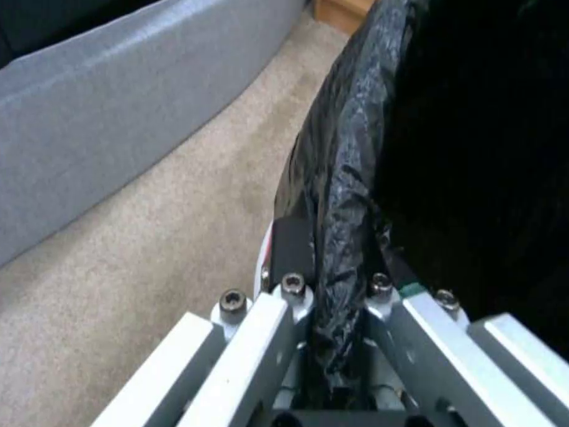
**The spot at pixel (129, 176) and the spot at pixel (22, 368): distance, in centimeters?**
24.0

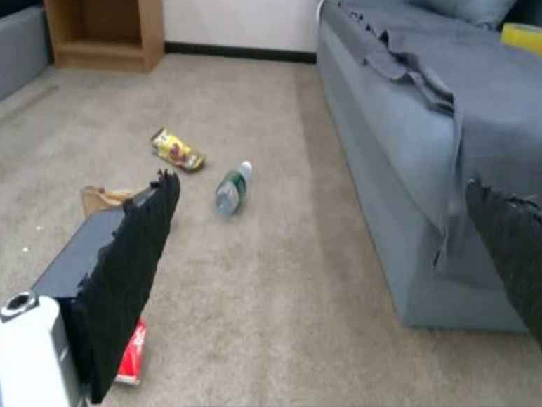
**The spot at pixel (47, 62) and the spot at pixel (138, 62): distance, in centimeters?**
36.7

